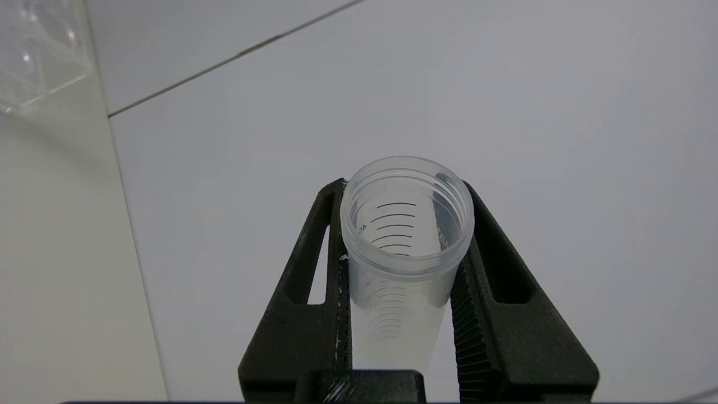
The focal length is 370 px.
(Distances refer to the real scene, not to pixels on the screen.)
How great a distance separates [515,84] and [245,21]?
256mm

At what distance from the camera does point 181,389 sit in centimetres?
31.4

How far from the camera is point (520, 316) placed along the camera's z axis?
104 mm

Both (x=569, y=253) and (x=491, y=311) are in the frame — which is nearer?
(x=491, y=311)

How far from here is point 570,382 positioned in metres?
0.088

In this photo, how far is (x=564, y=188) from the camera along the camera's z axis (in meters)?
0.286

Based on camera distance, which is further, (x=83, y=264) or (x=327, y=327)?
(x=83, y=264)

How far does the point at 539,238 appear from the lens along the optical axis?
0.284 meters

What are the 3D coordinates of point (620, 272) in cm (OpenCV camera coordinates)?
(19.3, 5.2, 27.0)

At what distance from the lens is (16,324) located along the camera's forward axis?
0.228 m

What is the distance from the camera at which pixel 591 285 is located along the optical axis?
0.272m

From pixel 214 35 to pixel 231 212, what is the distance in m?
0.176

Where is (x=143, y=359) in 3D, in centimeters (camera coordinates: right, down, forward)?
(-17.7, 12.9, 30.4)

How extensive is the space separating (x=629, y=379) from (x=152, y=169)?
16.95 inches

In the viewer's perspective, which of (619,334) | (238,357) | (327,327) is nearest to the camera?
(327,327)

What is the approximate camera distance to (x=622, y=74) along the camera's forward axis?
0.944 ft

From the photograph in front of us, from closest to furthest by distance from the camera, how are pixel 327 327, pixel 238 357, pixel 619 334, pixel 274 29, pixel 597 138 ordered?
pixel 327 327 < pixel 619 334 < pixel 597 138 < pixel 238 357 < pixel 274 29

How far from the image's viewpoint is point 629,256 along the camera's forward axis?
0.271m

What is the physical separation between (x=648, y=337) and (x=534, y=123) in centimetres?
17.7

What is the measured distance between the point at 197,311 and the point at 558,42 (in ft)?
1.240

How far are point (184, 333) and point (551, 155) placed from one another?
0.340m

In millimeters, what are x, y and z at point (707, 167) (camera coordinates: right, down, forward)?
(258, -25, 270)
